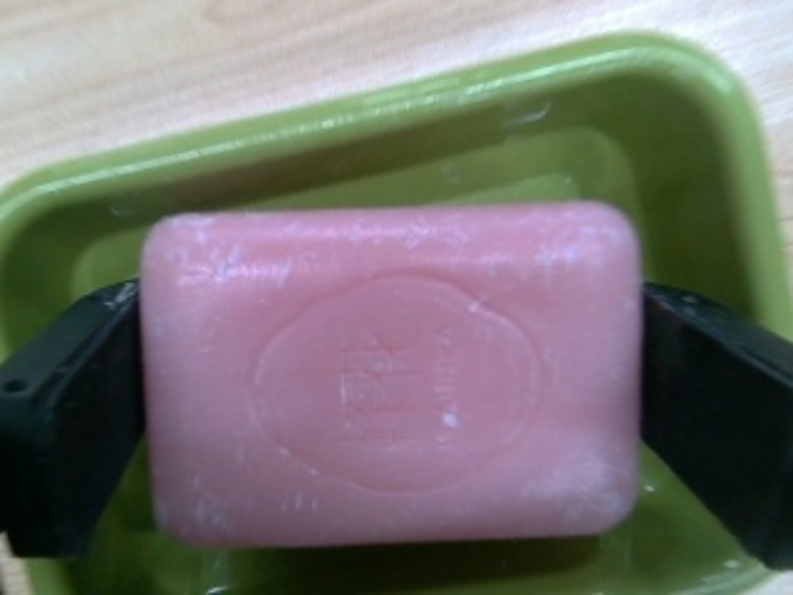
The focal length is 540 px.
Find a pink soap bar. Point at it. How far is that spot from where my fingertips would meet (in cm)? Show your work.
Where the fingertips would meet: at (375, 333), depth ~ 11.4 cm
Pink soap bar: at (392, 350), depth ~ 7.3 cm
Ahead = object depth - fingertip depth = 7.3 - 11.4 = -4.1 cm
Right of the fingertips ~ -0.1 cm
Down from the fingertips ~ 0.0 cm
Total distance = sqrt(ahead**2 + right**2 + down**2) = sqrt((-4.1)**2 + (-0.1)**2 + 0.0**2) = 4.1 cm
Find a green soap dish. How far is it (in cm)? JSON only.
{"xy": [608, 117], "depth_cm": 9.1}
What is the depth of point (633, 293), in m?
0.073
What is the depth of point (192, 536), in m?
0.077
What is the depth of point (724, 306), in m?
0.082
